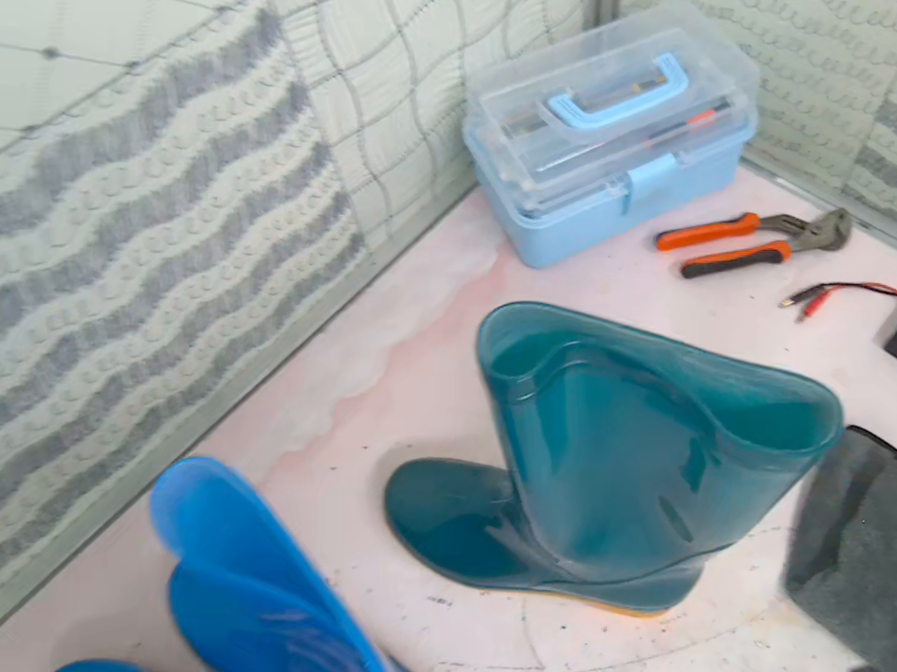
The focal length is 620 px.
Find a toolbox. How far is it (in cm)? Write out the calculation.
Pixel: (609, 131)
Edge pixels: (480, 184), (753, 63)
Apparent size = √((753 − 480)² + (184 − 63)²) = 299 px
Physical size ≈ 27.5 cm
Depth = focal length × physical size / apparent size = 620 × 27.5 / 299 = 57.0 cm
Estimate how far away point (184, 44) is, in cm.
42.0
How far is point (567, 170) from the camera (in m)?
0.560
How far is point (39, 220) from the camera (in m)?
0.403
